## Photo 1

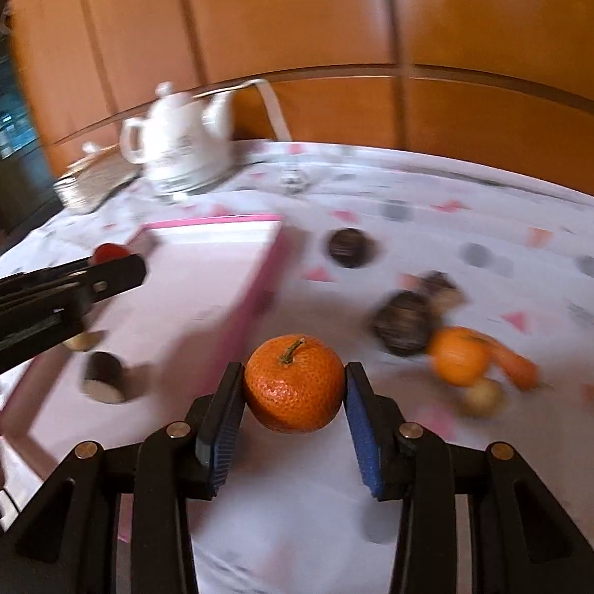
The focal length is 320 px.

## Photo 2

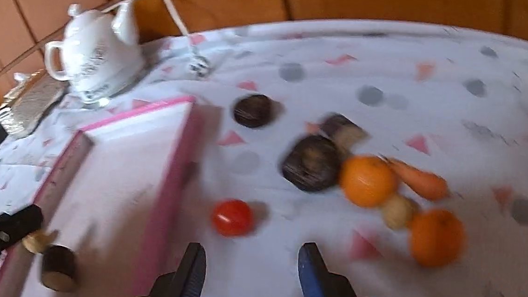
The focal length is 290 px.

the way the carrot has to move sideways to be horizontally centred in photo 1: left.
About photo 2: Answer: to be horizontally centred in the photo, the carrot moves left.
